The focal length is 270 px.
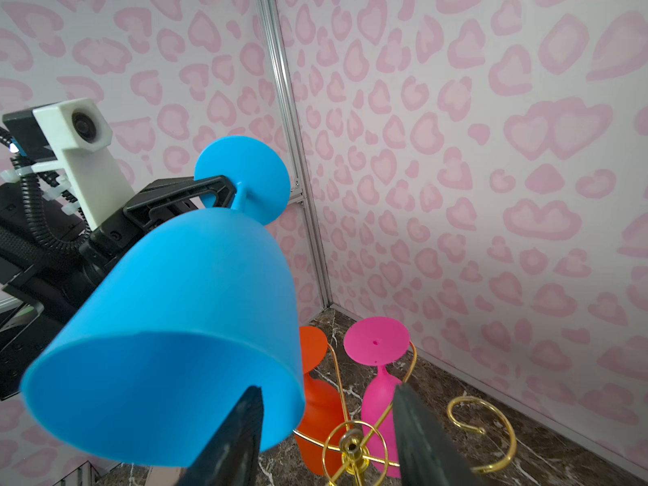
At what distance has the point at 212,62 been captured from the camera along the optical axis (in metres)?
0.656

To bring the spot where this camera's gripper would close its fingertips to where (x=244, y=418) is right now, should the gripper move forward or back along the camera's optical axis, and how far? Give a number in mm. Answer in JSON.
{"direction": "back", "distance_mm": 19}

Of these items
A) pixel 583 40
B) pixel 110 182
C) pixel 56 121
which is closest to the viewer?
pixel 56 121

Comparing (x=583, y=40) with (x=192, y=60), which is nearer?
(x=583, y=40)

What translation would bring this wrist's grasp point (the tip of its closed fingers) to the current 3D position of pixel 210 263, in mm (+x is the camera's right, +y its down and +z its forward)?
(-42, -44, 8)

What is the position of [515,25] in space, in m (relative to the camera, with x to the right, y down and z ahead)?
(0.271, -0.288, 0.384)

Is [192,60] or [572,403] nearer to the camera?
[572,403]

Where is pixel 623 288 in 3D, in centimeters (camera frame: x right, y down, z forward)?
(43.4, 6.2, 38.9)

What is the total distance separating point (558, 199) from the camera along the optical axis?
16.27 inches

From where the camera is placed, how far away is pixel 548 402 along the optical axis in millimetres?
526

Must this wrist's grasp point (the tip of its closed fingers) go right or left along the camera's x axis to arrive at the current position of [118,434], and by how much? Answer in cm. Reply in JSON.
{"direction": "left", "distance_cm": 8.0}

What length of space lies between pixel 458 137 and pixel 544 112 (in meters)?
0.125

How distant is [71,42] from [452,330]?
95.3cm

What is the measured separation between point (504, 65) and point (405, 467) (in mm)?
517

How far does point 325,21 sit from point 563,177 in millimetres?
553

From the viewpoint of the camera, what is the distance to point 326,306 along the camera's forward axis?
3.282 feet

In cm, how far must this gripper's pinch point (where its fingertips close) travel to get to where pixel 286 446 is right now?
59.6

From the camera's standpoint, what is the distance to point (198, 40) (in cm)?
63.0

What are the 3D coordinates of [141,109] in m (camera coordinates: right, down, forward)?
(-0.392, -0.267, 0.588)

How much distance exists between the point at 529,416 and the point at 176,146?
92.5 centimetres

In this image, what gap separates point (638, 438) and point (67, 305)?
806 millimetres

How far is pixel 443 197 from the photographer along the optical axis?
55.0 cm

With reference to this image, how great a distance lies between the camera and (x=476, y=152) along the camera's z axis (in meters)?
0.478

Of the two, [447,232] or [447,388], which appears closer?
[447,232]

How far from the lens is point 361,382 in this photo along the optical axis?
66.9 centimetres

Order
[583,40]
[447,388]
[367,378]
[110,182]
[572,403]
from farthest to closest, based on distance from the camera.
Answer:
[367,378], [447,388], [572,403], [583,40], [110,182]

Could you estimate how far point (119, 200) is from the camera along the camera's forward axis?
0.227 m
